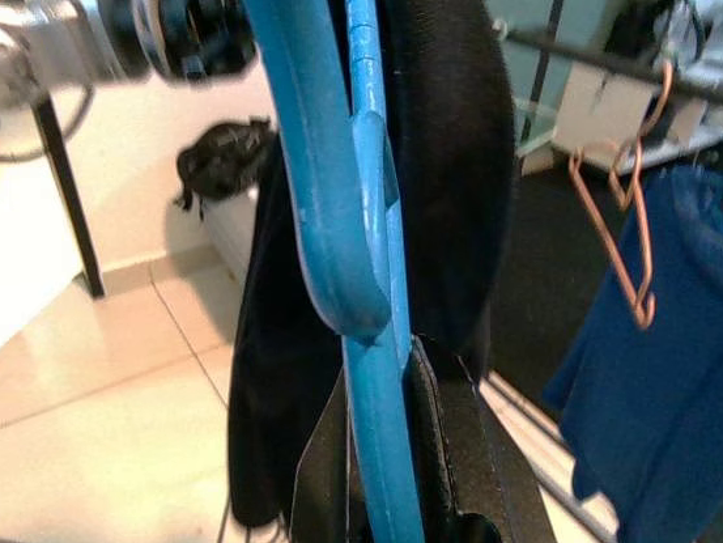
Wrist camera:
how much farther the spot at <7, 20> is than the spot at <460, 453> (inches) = 8.8
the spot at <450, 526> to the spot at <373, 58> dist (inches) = 3.2
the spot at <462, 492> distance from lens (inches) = 2.6
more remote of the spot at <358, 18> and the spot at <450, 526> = spot at <358, 18>
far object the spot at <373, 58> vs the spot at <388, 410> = spot at <373, 58>
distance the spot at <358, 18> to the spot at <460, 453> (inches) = 3.3
